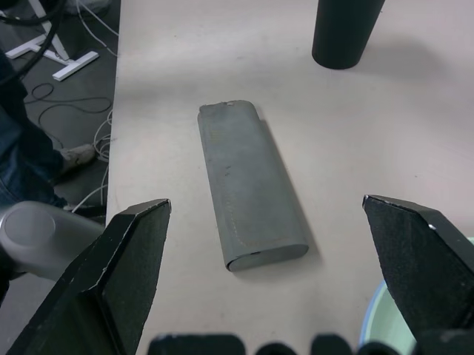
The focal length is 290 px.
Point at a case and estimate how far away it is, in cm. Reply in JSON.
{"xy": [249, 188], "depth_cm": 22.3}
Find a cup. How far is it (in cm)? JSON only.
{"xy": [342, 29], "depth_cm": 30.6}
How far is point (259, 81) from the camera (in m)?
0.321
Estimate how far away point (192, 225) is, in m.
0.226
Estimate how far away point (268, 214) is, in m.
0.210
